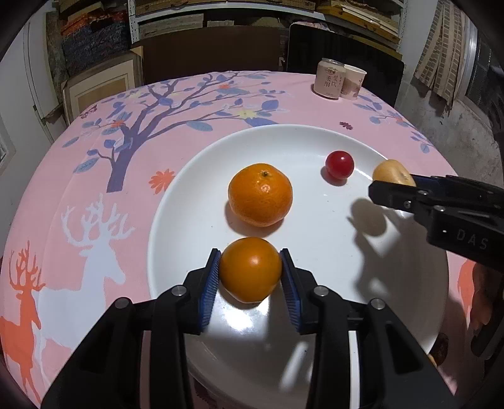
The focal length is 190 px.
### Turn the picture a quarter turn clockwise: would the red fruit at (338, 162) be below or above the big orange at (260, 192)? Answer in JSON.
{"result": "below"}

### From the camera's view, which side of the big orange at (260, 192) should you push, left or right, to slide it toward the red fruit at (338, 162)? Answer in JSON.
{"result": "left"}

